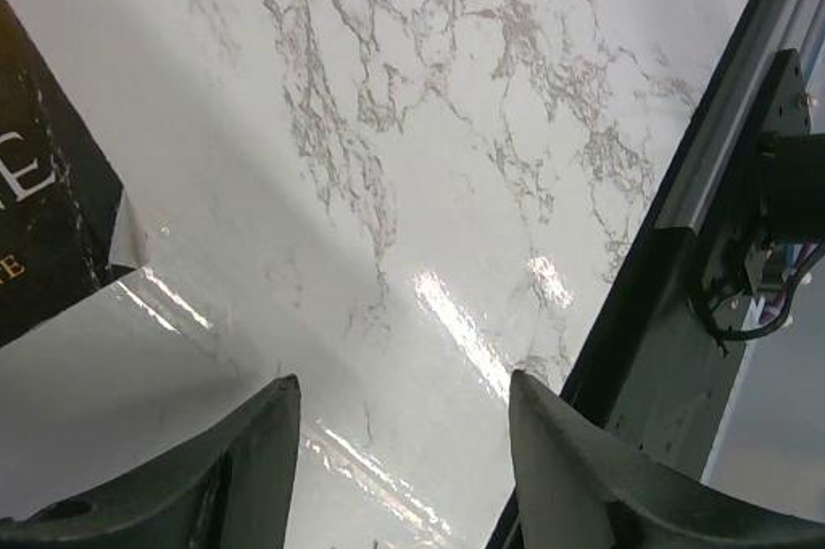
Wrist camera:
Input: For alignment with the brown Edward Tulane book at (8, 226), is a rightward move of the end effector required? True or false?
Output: false
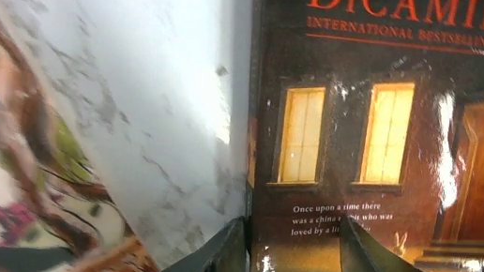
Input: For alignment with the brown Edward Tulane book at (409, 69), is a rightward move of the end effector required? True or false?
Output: true
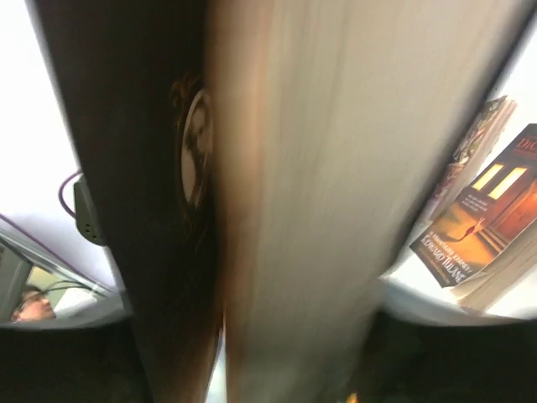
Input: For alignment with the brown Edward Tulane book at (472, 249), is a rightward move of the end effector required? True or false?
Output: true
